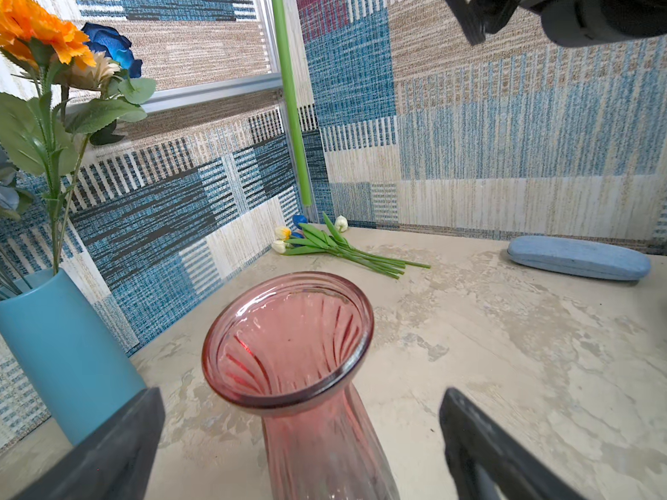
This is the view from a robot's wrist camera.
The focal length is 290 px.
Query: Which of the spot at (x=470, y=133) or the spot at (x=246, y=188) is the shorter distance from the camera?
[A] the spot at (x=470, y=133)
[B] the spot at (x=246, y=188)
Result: [A] the spot at (x=470, y=133)
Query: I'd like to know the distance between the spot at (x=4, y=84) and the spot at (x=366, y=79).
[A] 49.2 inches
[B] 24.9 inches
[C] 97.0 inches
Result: [B] 24.9 inches
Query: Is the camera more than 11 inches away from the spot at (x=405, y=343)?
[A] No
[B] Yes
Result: [B] Yes
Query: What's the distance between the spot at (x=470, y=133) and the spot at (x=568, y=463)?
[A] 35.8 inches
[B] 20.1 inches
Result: [B] 20.1 inches
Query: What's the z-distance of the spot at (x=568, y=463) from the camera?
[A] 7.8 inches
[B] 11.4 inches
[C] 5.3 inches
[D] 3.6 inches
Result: [B] 11.4 inches
